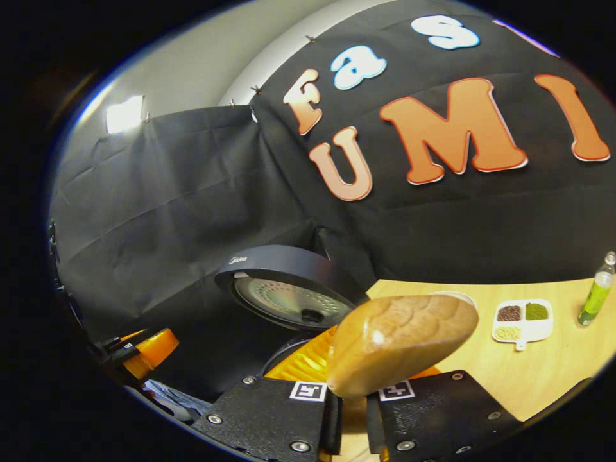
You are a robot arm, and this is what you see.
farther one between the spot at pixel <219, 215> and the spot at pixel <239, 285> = The spot at pixel <219, 215>
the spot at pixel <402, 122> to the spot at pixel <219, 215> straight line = 35.4 inches
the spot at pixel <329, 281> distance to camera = 8.0 inches
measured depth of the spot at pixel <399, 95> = 17.6 inches
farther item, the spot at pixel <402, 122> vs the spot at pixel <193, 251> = The spot at pixel <193, 251>
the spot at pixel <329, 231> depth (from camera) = 40.8 inches
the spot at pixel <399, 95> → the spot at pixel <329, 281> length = 24.4 inches
